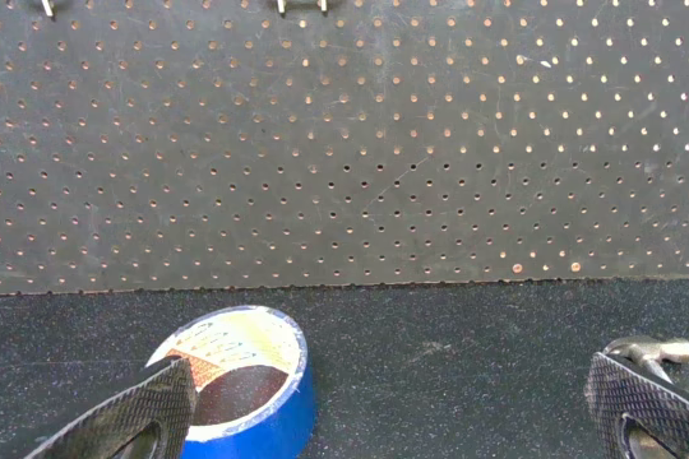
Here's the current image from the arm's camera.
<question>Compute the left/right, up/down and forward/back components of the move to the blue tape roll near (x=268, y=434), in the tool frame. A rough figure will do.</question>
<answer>3 inches left; 5 inches down; 2 inches forward</answer>
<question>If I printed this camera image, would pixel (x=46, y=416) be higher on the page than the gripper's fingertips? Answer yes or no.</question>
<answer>no</answer>
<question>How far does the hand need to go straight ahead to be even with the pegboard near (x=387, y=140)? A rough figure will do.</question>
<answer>approx. 9 inches</answer>
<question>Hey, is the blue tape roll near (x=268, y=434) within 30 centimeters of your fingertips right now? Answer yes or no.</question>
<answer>yes</answer>
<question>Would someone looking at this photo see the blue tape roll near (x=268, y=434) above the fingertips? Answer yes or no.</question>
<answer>no</answer>
